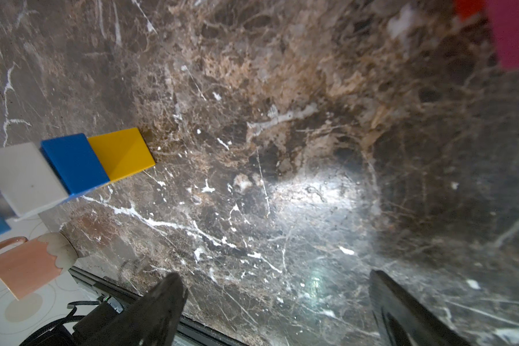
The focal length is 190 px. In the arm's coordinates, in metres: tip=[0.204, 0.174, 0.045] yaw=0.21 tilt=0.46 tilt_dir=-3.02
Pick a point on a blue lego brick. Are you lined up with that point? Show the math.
Blue lego brick: at (70, 155)
Spot straight below the gripper: (303, 232)
Offset right in the image ≈ -0.126 m
Offset up in the image ≈ 0.047 m
Image right, in the arm's axes = (cos(yaw), sin(yaw)) = (cos(0.21), sin(0.21)) = (0.978, 0.208)
Image up, in the arm's axes = (-sin(yaw), cos(yaw)) = (-0.208, 0.978)
Move = offset right × image right + offset up × image up = -0.126 × (0.978, 0.208) + 0.047 × (-0.208, 0.978) = (-0.133, 0.020) m
Target = tip + move = (0.204, 0.174) + (-0.133, 0.020) = (0.071, 0.194) m
Length of the move = √((-0.133)² + 0.020²) = 0.134 m
Lined up (within 0.02 m)? 0.134 ≥ 0.02, so no
